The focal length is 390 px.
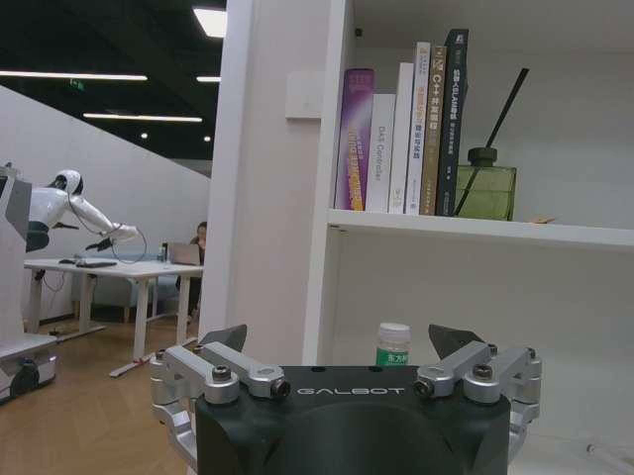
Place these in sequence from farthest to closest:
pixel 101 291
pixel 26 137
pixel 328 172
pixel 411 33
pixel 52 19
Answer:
pixel 52 19
pixel 101 291
pixel 26 137
pixel 411 33
pixel 328 172

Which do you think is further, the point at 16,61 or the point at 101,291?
the point at 16,61

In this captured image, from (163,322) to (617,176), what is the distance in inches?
164.95

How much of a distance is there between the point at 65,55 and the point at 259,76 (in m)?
6.75

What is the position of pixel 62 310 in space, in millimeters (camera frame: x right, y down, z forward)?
(-2546, 675, 3855)

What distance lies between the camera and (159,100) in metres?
6.18

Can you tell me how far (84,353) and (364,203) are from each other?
3.26m

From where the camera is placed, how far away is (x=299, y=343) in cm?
73.5

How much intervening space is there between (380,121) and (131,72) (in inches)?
251.59

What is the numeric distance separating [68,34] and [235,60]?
20.442 ft

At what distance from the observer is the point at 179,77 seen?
580.4cm

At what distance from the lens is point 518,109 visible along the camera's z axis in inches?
26.76

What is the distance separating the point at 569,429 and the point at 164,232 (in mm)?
5235

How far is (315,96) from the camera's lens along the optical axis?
0.73m

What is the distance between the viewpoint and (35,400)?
87.09 inches

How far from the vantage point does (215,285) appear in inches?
29.37

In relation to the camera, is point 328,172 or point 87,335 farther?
point 87,335

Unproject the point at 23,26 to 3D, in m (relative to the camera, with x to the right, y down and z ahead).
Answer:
(-4.007, -2.952, 5.267)

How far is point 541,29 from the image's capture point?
0.61 m

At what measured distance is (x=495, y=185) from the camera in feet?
1.85

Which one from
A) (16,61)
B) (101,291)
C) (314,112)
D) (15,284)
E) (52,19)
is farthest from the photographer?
(16,61)

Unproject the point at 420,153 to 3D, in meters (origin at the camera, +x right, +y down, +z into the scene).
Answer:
(0.137, -0.119, 0.519)
